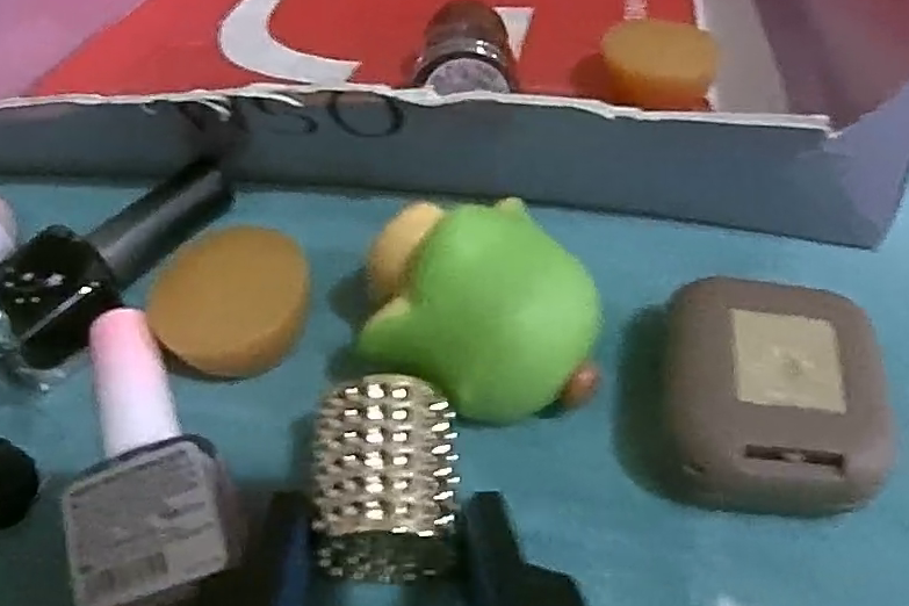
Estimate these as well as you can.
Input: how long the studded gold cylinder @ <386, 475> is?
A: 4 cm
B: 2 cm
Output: A
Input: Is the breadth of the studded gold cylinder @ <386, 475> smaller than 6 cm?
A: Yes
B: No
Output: A
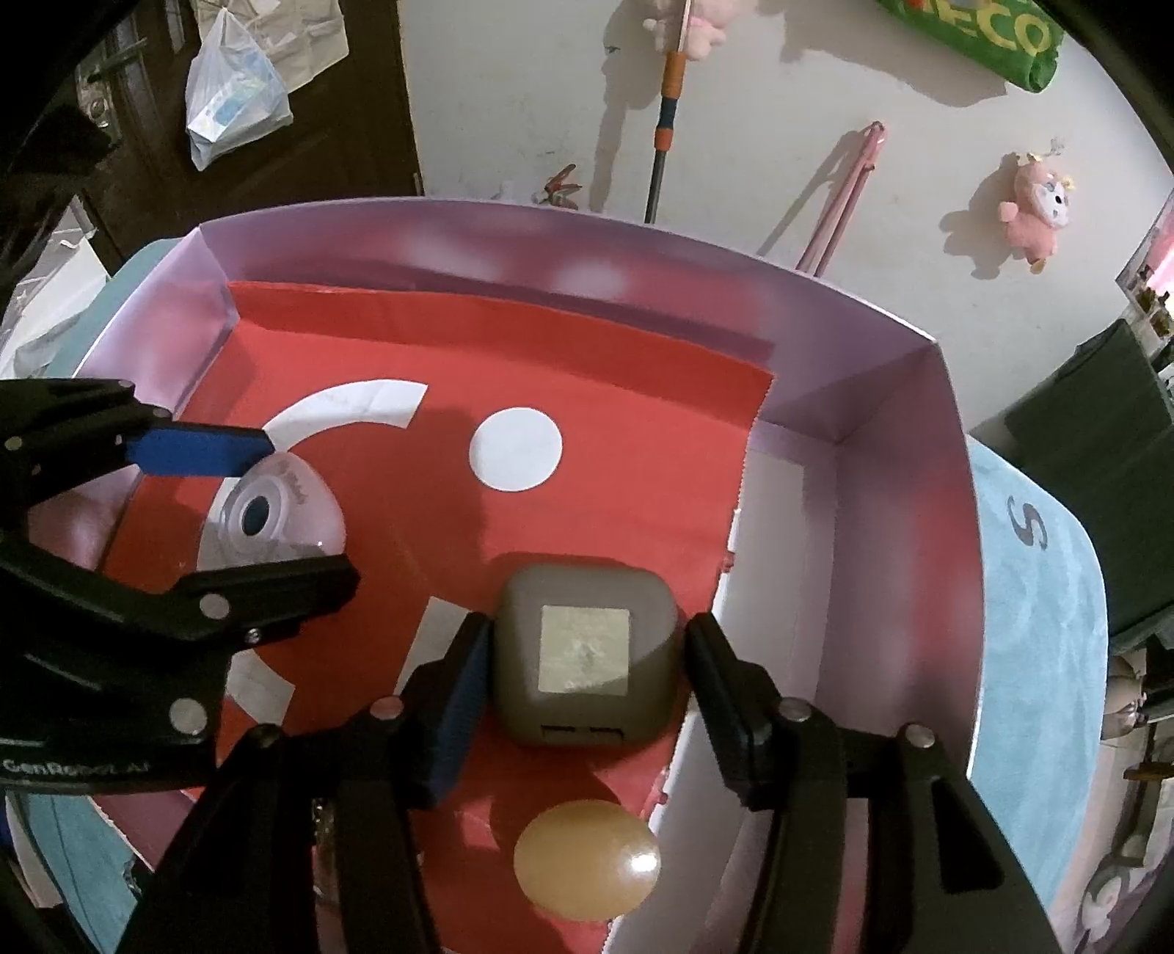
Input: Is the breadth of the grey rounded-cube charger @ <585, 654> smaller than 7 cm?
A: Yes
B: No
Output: A
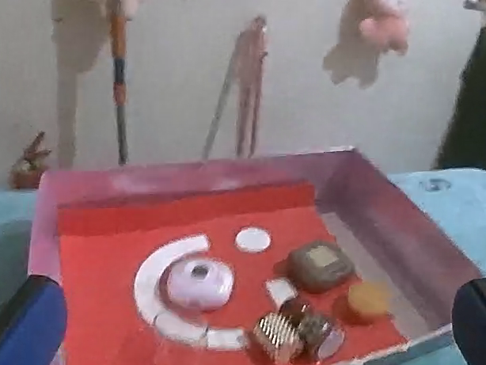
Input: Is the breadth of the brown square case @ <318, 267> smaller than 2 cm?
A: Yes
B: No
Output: B
